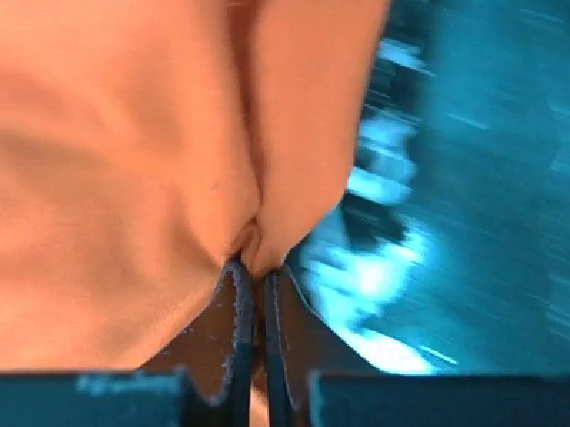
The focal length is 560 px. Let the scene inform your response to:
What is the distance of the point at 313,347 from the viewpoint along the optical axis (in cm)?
8.9

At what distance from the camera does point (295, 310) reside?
0.353 feet

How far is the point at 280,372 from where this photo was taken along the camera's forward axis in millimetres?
79

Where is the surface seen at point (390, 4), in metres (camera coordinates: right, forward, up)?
(0.024, 0.126, 0.047)

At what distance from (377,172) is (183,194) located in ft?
0.16

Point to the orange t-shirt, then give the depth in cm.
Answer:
(33, 140), 13.3 cm

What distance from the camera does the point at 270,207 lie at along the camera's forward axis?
0.460 feet

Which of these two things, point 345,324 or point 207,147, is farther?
point 345,324

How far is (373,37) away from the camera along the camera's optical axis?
0.13 m

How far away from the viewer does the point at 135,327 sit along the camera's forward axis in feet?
0.50

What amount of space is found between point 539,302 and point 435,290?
0.092 feet

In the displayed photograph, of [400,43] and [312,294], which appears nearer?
[400,43]

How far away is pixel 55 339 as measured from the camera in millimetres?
155

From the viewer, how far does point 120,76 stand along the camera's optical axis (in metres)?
0.12

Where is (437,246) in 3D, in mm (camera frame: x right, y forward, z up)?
(40, 150, -9)

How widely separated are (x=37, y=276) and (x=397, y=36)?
109mm

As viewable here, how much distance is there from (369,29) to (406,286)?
70 mm

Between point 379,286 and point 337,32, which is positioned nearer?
point 337,32
